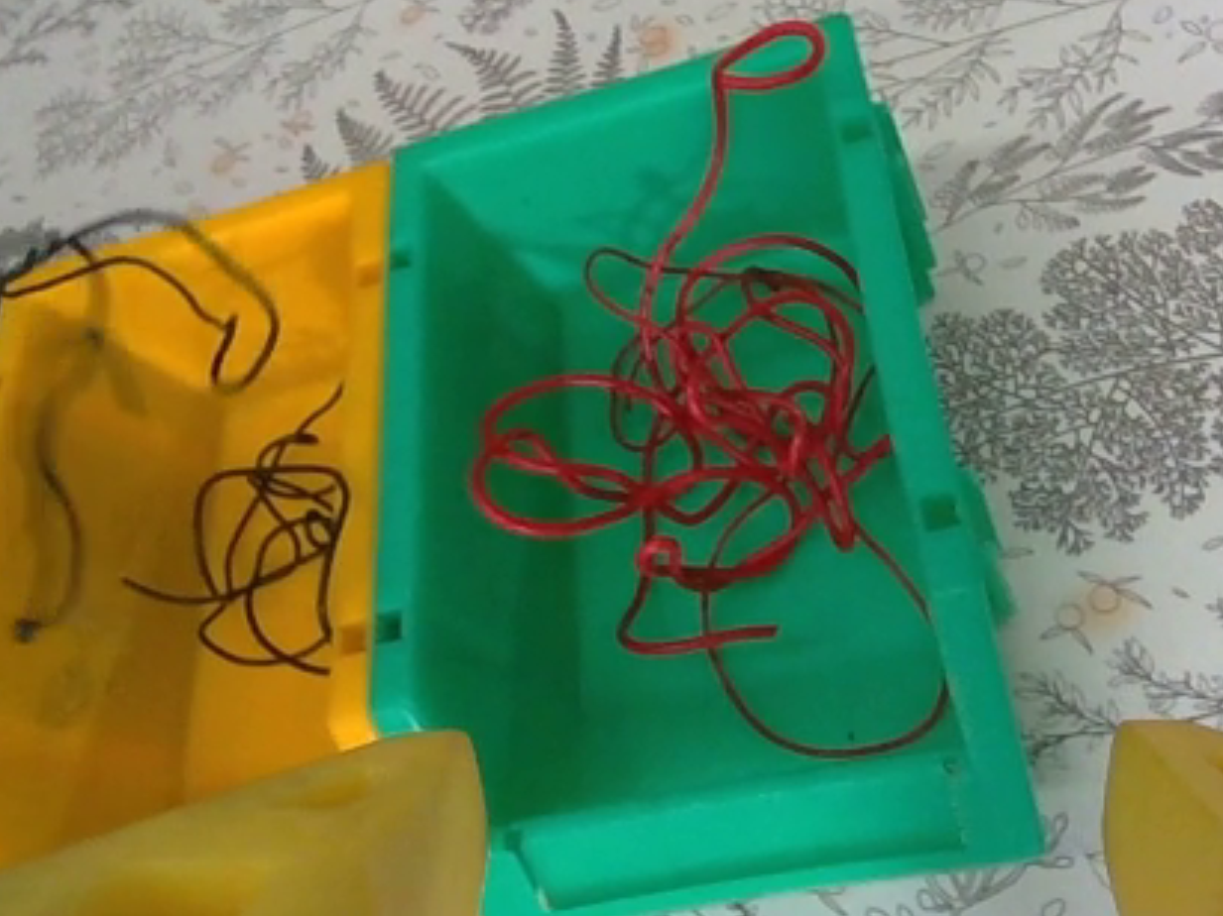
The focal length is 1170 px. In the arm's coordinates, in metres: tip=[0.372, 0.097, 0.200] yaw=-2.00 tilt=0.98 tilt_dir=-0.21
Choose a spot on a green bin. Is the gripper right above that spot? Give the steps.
Green bin: at (742, 852)
Where the gripper would land: (1051, 902)
Error right in the image ≈ -0.057 m
Error up in the image ≈ 0.009 m
Image right, in the arm's axes = (cos(yaw), sin(yaw)) = (cos(-2.00), sin(-2.00)) = (-0.416, -0.909)
Image up, in the arm's axes = (-sin(yaw), cos(yaw)) = (0.909, -0.416)
Move = error right × image right + error up × image up = -0.057 × (-0.416, -0.909) + 0.009 × (0.909, -0.416) = (0.032, 0.048) m
Target = tip + move = (0.372, 0.097) + (0.032, 0.048) = (0.404, 0.145) m
Distance to move = √(0.032² + 0.048²) = 0.058 m
Lined up (within 0.02 m)? 0.058 ≥ 0.02, so no
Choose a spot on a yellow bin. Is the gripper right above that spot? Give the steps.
Yellow bin: at (117, 727)
Where the gripper would land: (1051, 902)
Error right in the image ≈ -0.232 m
Error up in the image ≈ 0.046 m
Image right, in the arm's axes = (cos(yaw), sin(yaw)) = (cos(-2.00), sin(-2.00)) = (-0.416, -0.909)
Image up, in the arm's axes = (-sin(yaw), cos(yaw)) = (0.909, -0.416)
Move = error right × image right + error up × image up = -0.232 × (-0.416, -0.909) + 0.046 × (0.909, -0.416) = (0.138, 0.192) m
Target = tip + move = (0.372, 0.097) + (0.138, 0.192) = (0.510, 0.289) m
Distance to move = √(0.138² + 0.192²) = 0.236 m
Lined up (within 0.02 m)? 0.236 ≥ 0.02, so no
